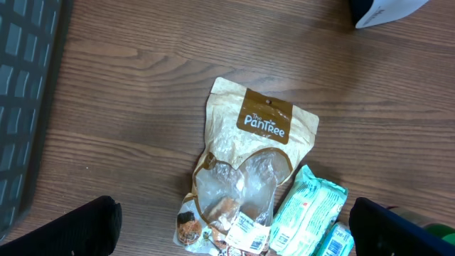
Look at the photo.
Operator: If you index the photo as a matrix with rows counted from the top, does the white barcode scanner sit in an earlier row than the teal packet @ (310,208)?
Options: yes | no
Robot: yes
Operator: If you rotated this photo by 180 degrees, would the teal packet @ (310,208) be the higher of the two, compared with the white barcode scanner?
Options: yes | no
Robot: yes
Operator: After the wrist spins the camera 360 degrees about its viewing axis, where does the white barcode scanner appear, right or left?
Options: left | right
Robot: right
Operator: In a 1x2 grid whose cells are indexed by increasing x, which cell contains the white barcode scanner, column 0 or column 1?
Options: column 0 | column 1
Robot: column 1
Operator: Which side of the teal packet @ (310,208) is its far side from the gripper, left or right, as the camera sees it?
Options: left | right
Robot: right
